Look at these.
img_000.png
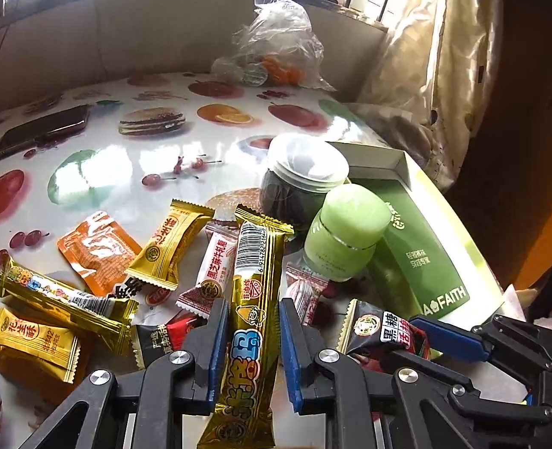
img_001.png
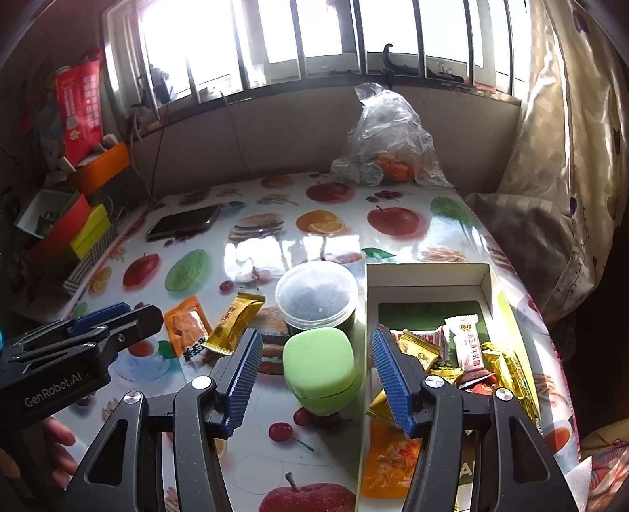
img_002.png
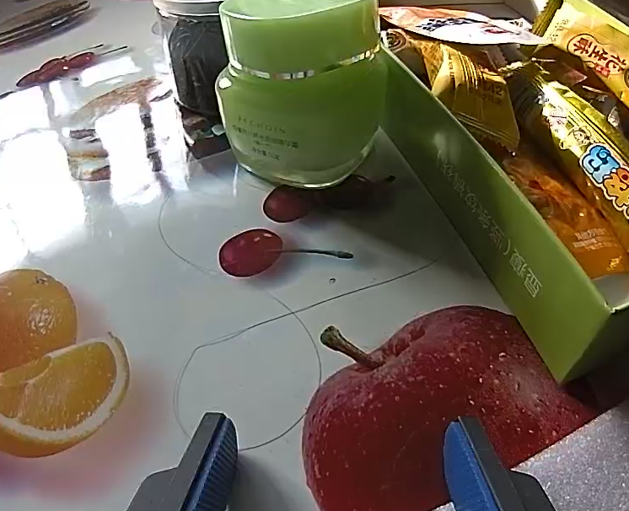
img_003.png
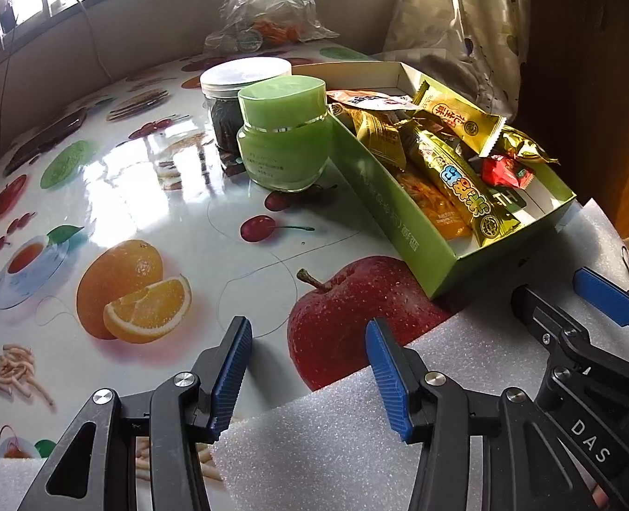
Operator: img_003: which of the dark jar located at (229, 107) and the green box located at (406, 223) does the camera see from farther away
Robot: The dark jar
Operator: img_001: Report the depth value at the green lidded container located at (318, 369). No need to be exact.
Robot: 15 centimetres
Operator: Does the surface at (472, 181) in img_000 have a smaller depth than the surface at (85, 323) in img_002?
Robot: No
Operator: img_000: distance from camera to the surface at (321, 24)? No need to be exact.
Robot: 53 centimetres
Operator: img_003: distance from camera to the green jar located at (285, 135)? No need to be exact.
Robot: 14 centimetres
